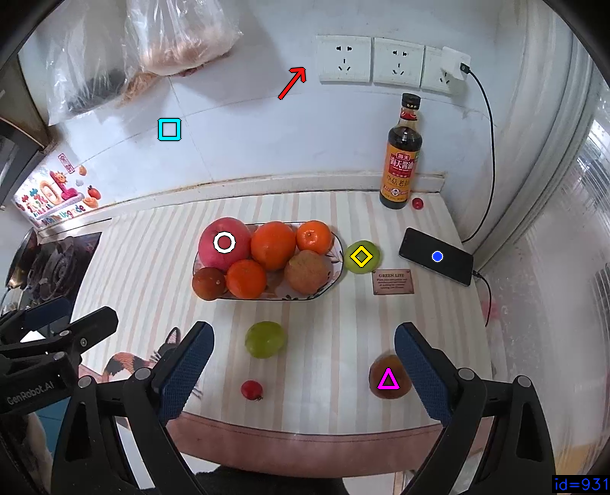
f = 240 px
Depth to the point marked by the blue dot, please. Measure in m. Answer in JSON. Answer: {"result_m": 0.397}
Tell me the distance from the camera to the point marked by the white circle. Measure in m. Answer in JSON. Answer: {"result_m": 0.361}
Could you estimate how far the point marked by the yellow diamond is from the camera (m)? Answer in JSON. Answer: {"result_m": 0.371}
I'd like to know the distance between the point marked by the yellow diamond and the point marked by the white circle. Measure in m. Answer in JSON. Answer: {"result_m": 0.219}
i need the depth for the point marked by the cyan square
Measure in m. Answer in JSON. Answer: {"result_m": 0.375}
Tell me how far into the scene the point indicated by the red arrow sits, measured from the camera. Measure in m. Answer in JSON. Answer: {"result_m": 0.290}
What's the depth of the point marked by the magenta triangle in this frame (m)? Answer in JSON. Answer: {"result_m": 0.267}
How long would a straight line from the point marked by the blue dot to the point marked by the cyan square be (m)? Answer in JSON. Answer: {"result_m": 0.588}
